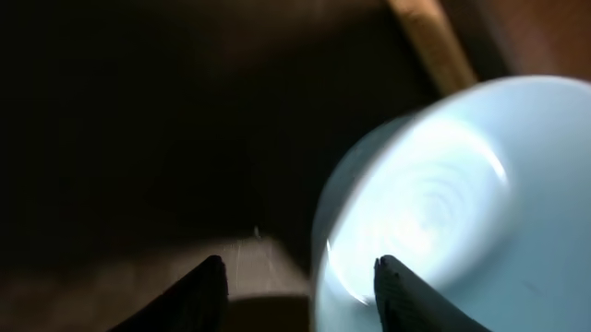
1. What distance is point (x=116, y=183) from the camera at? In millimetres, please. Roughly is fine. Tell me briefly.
Point (x=116, y=183) is at a depth of 99 mm.
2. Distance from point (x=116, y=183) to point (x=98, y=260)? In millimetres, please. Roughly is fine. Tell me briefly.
The direct distance between point (x=98, y=260) and point (x=116, y=183) works out to 28 mm.
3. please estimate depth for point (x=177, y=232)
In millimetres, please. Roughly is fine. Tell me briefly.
Seen from the camera, point (x=177, y=232) lies at a depth of 107 mm.
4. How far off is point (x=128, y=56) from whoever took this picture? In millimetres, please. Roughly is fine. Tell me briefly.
From where the picture was taken, point (x=128, y=56) is about 93 mm away.
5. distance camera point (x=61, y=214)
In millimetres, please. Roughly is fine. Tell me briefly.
Relative to the camera, point (x=61, y=214) sits at a depth of 96 mm.
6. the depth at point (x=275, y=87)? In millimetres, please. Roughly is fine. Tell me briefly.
In this image, the depth of point (x=275, y=87) is roughly 106 mm.
